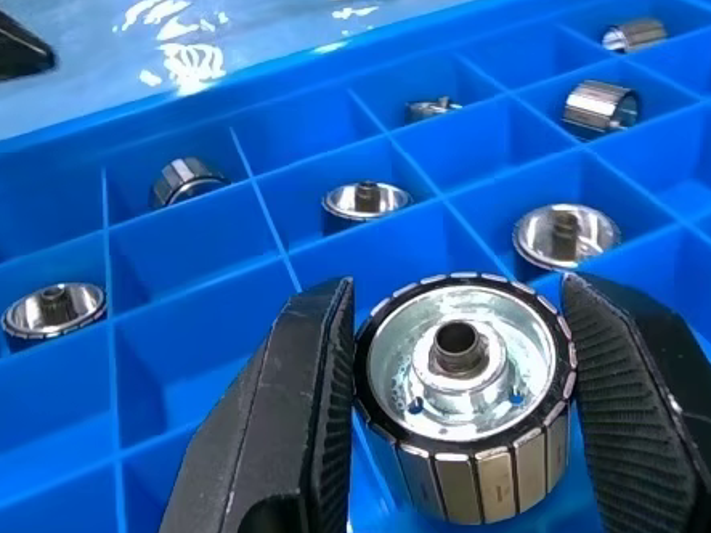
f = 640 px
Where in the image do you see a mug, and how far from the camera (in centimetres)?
There isn't a mug in this view.
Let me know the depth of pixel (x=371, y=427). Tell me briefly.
Estimated at 10cm.
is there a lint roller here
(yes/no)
no
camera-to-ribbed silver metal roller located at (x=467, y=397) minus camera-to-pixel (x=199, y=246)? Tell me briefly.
Just about -14cm.
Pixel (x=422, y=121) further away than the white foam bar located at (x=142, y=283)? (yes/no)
I don't see a white foam bar.
